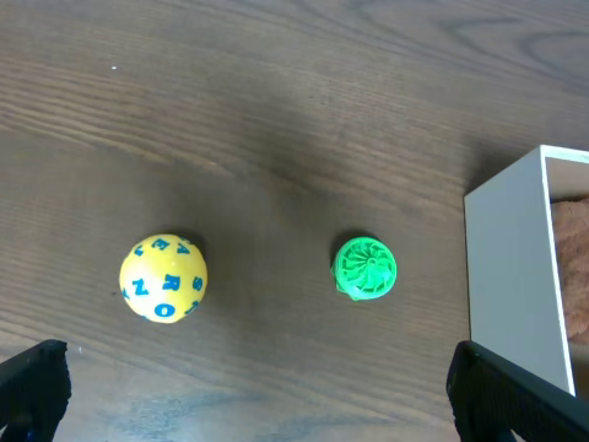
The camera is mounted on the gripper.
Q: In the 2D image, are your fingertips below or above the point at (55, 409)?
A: Above
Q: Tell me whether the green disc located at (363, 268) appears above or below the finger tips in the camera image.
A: Above
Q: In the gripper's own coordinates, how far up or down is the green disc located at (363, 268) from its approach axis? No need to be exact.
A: Down: 0.11 m
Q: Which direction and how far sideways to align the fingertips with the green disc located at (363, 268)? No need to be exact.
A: Right: 0.09 m
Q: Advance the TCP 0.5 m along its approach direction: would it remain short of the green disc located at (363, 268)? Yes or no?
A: No
